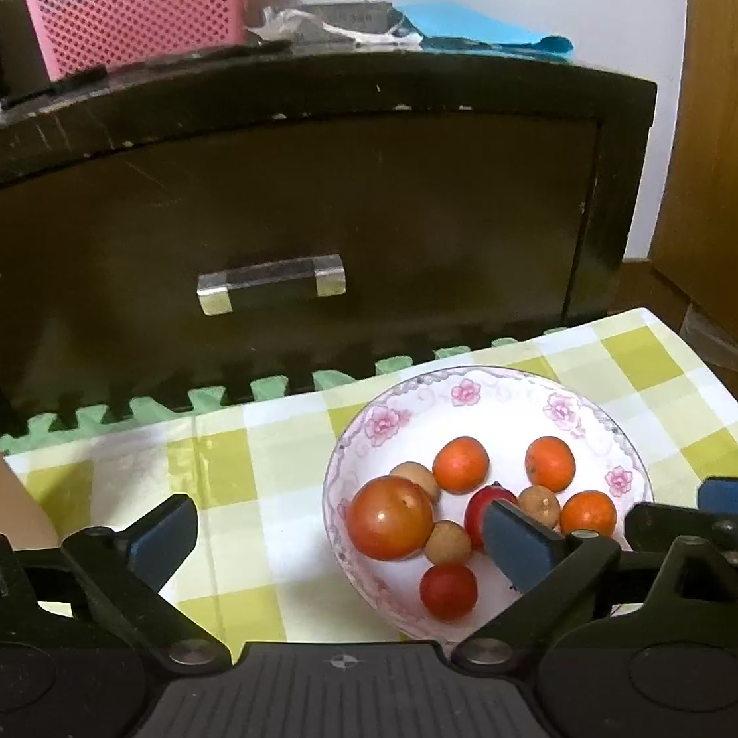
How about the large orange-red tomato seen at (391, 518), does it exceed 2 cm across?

yes

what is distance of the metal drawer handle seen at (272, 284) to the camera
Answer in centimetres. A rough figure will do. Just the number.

29

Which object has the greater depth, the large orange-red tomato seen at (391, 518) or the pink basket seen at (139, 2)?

pink basket

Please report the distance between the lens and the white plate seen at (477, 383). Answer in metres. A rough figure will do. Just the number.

0.31

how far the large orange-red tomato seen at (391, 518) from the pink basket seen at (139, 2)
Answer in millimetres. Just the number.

490

